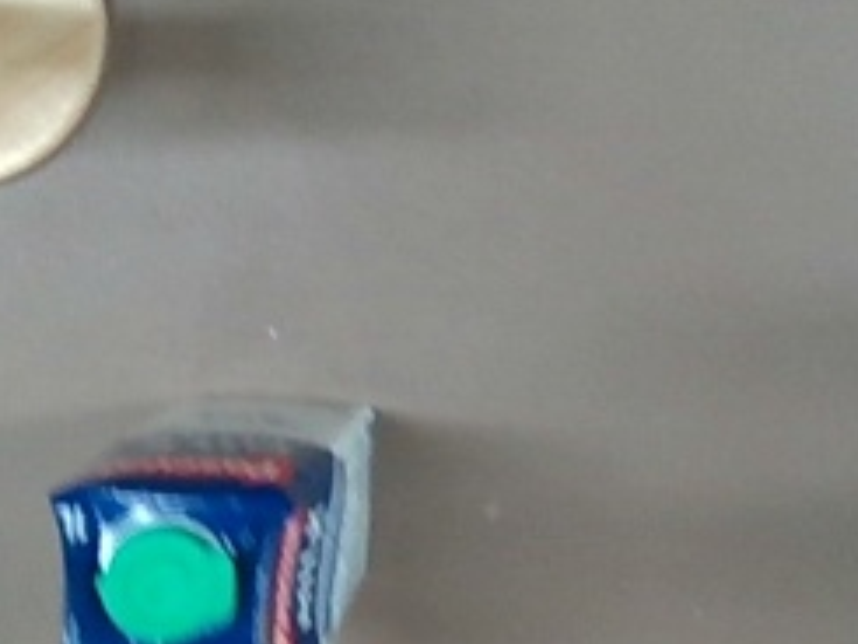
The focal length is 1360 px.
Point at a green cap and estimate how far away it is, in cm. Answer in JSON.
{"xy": [169, 579], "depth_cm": 35.9}
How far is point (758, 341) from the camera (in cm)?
55.3
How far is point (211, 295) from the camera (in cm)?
54.6
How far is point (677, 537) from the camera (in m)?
0.562
